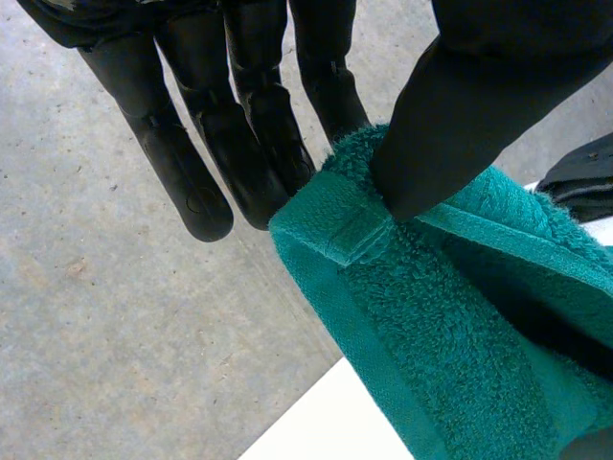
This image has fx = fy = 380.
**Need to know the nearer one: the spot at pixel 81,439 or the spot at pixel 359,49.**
the spot at pixel 81,439

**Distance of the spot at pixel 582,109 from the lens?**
114.3 centimeters

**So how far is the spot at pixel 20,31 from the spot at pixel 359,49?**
64.5 centimeters

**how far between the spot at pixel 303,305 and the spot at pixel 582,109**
108.4 centimeters

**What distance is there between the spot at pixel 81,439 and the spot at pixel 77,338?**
14.8 centimeters

